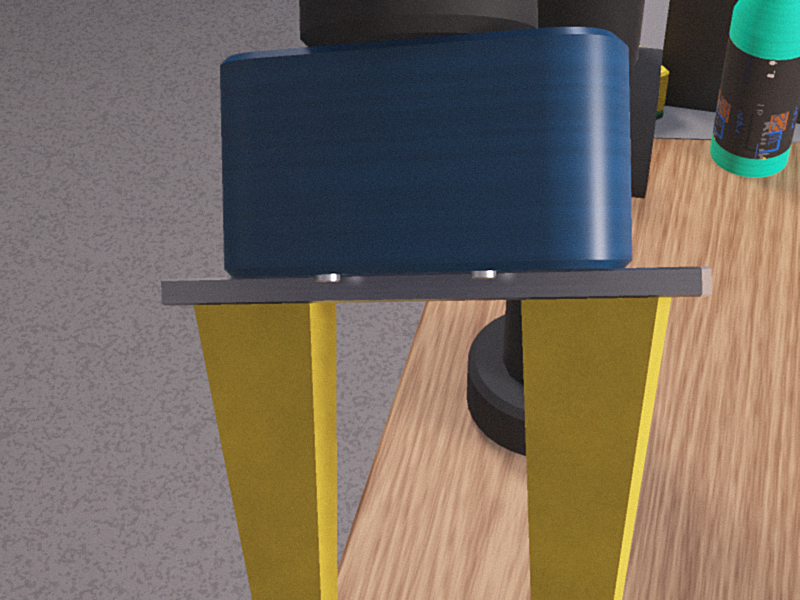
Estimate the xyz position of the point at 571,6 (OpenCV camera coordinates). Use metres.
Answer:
(0.072, -0.123, 0.615)

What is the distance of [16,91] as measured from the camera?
84.42 inches

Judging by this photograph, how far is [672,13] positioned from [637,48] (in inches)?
13.18

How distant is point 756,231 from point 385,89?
0.660 meters

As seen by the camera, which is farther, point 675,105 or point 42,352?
point 42,352

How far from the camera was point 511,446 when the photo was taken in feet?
2.555

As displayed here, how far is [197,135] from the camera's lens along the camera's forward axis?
206.3 centimetres

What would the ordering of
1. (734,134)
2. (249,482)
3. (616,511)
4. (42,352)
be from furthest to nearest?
(42,352), (734,134), (249,482), (616,511)

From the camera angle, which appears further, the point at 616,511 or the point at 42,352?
the point at 42,352

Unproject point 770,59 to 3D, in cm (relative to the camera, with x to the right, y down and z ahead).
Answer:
(22.6, -14.6, 89.3)

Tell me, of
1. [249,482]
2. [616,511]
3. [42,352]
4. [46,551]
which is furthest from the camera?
[42,352]

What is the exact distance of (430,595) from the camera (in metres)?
0.719

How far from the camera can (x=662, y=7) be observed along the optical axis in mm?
1105

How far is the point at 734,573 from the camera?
72.8 cm

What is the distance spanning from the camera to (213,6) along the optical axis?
230.9 centimetres

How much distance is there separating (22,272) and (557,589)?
164.1 cm

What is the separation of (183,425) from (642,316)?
55.60 inches

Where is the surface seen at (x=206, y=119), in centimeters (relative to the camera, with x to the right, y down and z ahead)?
(-27.6, -25.7, 209.0)

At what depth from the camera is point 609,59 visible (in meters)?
0.289

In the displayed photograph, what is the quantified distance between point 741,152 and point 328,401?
2.213 feet

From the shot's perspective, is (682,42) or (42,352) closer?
(682,42)

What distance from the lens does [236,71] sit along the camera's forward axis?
31.0 cm

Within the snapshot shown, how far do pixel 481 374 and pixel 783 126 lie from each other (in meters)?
0.291
